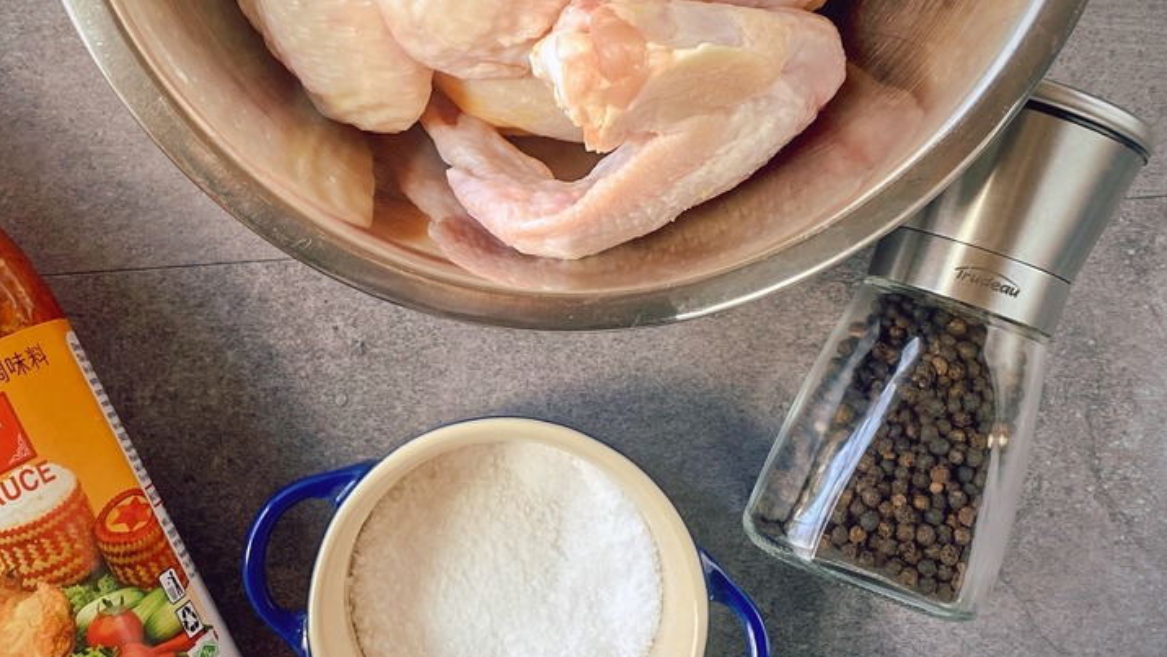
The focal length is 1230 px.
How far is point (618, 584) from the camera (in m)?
0.338
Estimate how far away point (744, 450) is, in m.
0.349
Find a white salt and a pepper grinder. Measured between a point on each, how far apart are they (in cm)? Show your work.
White salt: at (506, 592), depth ≈ 33.7 cm
Pepper grinder: at (949, 365), depth ≈ 31.9 cm
Offset across the image ≈ 13.0 cm
Depth offset = 33.7 − 31.9 = 1.8 cm
Straight-line distance = √(offset across the image² + depth offset²) = √(13.0² + 1.8²) = 13.1 cm
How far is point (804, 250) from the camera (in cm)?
23.4
